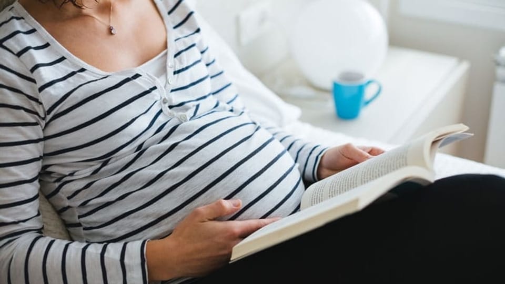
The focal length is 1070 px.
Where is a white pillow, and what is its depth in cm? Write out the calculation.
Pixel: (248, 82)
Edge pixels: (195, 12), (286, 124)
Span in the image = sqrt((286 - 195)^2 + (124 - 12)^2) = 144 px
Real span: about 23.5 cm
Depth = focal length * real span / span in the image = 1070 * 23.5 / 144 = 174.6 cm
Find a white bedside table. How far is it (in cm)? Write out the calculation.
Pixel: (397, 103)
Edge pixels: (271, 89), (463, 93)
Span in the image = sqrt((463 - 271)^2 + (93 - 89)^2) = 192 px
Real span: about 36.7 cm
Depth = focal length * real span / span in the image = 1070 * 36.7 / 192 = 204.5 cm
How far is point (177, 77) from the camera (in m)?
1.49
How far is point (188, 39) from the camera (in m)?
1.53
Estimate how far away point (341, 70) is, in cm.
199.0
